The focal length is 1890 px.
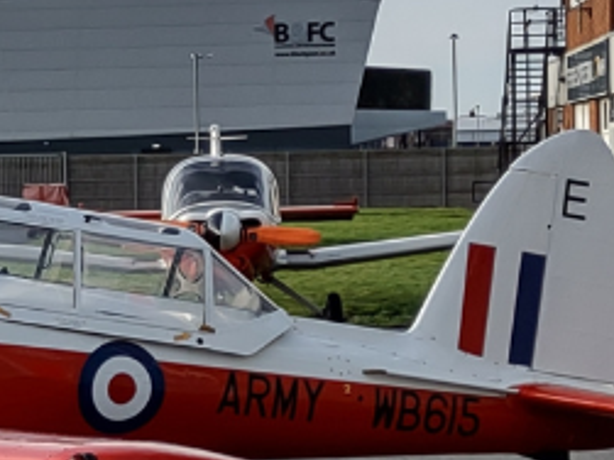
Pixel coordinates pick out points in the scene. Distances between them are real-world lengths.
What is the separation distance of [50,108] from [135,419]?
226 ft

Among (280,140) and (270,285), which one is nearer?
(270,285)

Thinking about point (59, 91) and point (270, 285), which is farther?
point (59, 91)

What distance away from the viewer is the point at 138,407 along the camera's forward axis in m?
7.72

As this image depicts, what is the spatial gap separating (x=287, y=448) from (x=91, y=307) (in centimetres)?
112

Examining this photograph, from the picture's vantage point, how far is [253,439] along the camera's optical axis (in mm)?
8036

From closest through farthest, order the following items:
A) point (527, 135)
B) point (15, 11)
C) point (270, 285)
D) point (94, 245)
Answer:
1. point (94, 245)
2. point (270, 285)
3. point (527, 135)
4. point (15, 11)

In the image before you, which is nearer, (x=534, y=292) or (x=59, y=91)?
(x=534, y=292)

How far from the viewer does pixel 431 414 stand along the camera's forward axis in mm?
8428

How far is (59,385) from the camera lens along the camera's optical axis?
24.7 feet

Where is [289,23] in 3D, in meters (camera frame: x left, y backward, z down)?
(0.73, -75.98, -8.18)

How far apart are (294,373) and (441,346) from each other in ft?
2.93

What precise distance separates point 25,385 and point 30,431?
0.20 metres

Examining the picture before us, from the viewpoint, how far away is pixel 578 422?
28.5ft

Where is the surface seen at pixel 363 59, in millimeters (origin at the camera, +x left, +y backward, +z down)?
(-2182, -77786, -6844)

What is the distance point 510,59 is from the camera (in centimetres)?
4755

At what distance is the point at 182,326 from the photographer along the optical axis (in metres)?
7.87

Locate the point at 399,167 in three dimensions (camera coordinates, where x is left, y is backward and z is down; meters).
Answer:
(-2.55, -54.45, -1.75)

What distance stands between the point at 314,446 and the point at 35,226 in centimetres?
159

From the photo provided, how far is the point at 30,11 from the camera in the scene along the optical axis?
74.6m

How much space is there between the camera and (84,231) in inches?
302

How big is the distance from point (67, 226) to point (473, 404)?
6.84 ft

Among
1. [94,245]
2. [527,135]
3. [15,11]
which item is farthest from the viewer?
[15,11]
